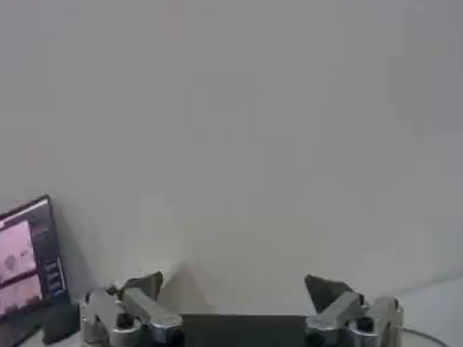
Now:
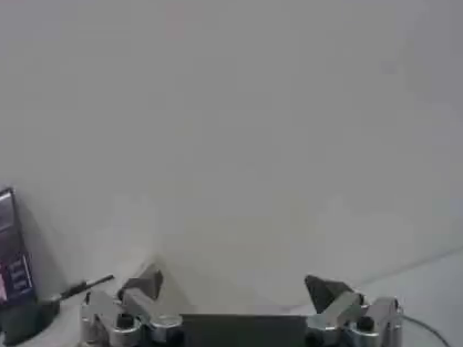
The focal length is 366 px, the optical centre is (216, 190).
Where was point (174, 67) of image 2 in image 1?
[203, 85]
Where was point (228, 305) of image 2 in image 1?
[249, 313]
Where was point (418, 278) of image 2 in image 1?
[437, 295]
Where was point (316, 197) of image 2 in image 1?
[337, 212]
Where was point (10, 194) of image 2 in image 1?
[47, 201]
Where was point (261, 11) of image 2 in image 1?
[288, 33]
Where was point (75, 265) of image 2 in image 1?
[107, 269]
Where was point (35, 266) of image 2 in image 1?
[70, 268]
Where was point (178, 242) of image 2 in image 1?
[203, 251]
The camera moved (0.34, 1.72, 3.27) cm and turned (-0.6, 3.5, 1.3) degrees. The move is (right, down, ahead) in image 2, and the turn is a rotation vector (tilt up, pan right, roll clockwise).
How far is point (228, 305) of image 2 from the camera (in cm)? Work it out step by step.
Same point in image 1: (249, 313)
Lens distortion: small
With the camera's turn undone = (249, 313) rotated by (0.6, -3.5, -1.3) degrees = (229, 308)
Shift in y = 308 - 305 = 3 px, too small to triangulate
Depth ≈ 74.1 cm
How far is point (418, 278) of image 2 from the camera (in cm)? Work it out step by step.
Same point in image 1: (437, 295)
Lens distortion: small
With the camera's turn undone = (437, 295) rotated by (0.6, -3.5, -1.3) degrees = (409, 283)
Shift in x = 409 - 418 = -9 px, too small to triangulate
Depth ≈ 61.3 cm
